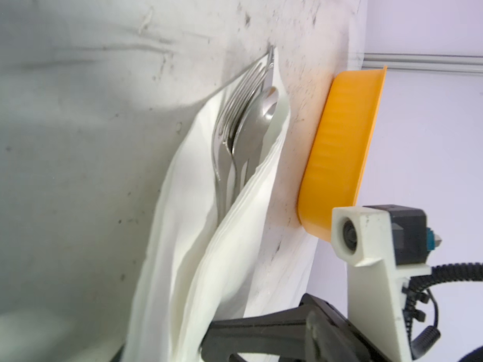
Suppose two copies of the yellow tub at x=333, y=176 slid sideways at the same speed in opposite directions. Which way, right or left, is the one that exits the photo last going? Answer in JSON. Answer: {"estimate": "left"}
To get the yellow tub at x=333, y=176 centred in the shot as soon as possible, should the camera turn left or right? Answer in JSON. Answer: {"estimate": "right"}
